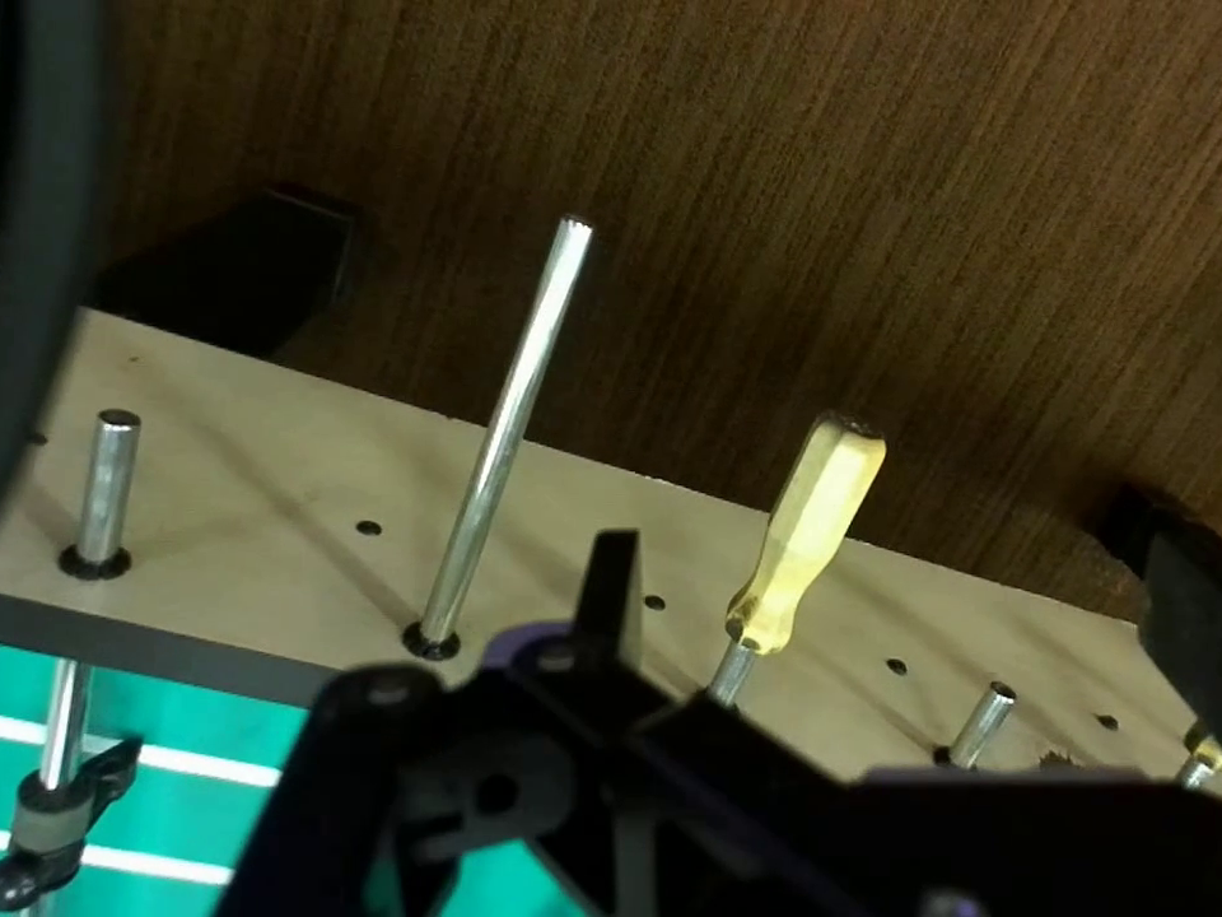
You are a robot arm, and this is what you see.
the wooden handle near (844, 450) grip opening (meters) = 0.03
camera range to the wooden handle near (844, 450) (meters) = 0.41
